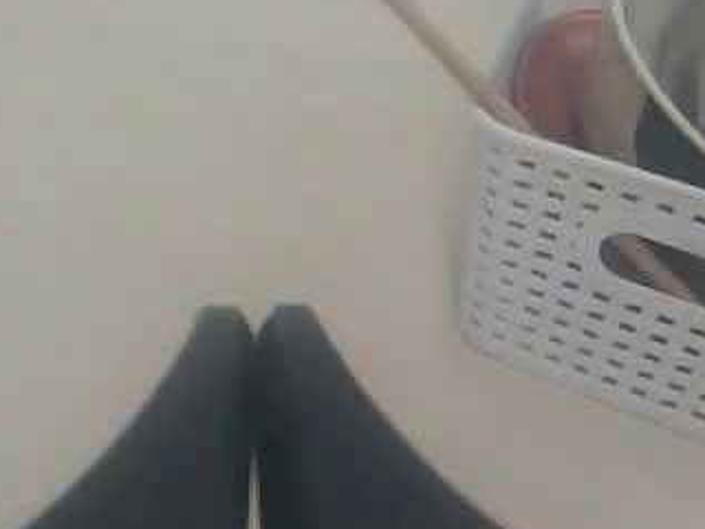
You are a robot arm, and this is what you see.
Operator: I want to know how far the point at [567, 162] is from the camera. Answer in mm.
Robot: 301
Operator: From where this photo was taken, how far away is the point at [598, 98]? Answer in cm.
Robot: 35.2
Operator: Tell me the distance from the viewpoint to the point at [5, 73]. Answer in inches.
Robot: 18.3
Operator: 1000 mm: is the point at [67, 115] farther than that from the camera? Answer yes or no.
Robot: no
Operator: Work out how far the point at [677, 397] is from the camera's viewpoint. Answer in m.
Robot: 0.355
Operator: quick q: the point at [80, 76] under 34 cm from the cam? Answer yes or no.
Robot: no
